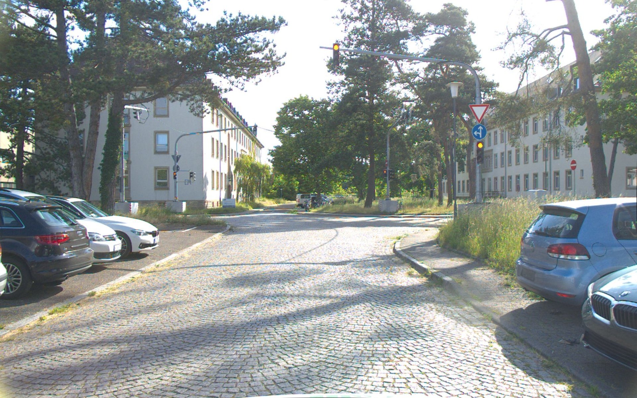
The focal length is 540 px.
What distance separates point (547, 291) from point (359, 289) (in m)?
3.09

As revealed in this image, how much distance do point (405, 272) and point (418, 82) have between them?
3456cm

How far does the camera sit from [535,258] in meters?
7.22

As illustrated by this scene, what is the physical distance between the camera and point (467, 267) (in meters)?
10.7

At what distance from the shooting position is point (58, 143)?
163 feet

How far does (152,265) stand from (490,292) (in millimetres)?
7755

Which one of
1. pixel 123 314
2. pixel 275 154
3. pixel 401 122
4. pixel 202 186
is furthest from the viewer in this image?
pixel 275 154

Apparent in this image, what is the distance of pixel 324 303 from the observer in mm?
7636

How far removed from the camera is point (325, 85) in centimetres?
5100

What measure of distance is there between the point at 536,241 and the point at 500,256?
3.77 metres

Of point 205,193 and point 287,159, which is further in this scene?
point 287,159

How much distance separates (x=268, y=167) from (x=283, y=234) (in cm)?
5340

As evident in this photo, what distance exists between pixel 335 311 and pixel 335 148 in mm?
43865

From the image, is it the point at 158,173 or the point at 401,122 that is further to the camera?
the point at 158,173

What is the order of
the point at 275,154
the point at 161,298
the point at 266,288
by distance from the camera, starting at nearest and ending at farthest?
the point at 161,298 < the point at 266,288 < the point at 275,154

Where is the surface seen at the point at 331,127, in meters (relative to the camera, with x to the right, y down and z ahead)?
(0.75, -6.04, 49.40)

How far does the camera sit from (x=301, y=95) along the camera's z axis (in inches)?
2539

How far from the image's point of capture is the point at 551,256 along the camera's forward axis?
6841 mm

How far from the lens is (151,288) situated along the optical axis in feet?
29.8

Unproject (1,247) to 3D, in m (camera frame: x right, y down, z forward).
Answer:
(-4.06, 0.62, 6.74)

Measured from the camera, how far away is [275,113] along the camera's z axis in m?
66.2

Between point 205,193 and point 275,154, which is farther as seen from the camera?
point 275,154

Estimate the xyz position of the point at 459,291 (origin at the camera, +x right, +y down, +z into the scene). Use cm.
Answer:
(217, 146, 862)
